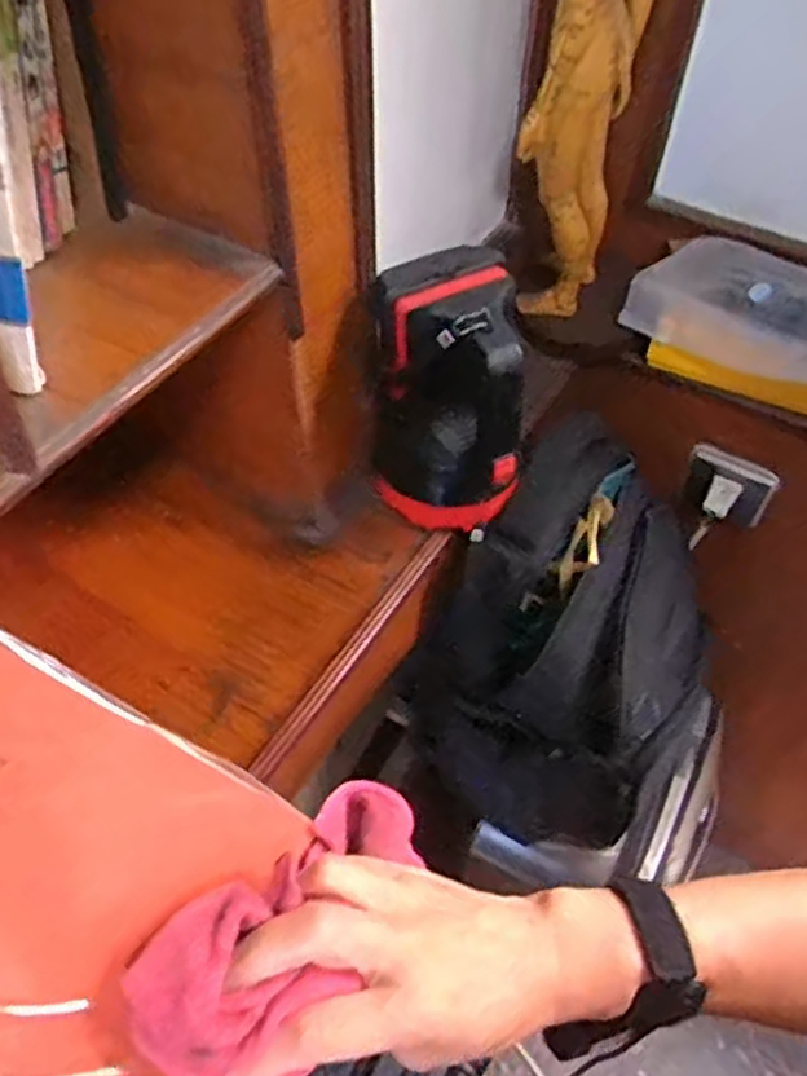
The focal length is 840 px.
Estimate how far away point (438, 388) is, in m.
0.632
